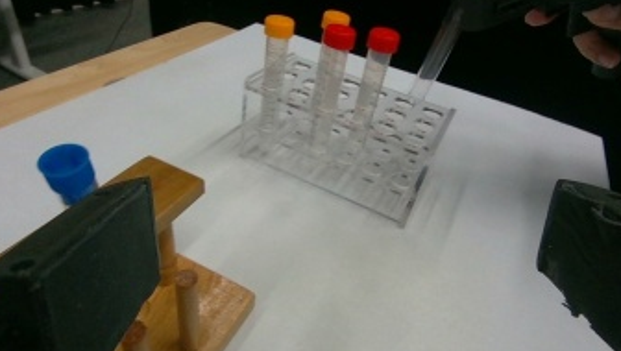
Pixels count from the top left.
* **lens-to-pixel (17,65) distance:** 1.53 meters
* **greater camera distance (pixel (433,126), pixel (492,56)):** Pixel (492,56)
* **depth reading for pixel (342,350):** 0.23 meters
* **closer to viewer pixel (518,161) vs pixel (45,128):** Pixel (45,128)
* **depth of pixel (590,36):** 0.27 meters
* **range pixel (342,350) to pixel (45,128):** 0.31 meters
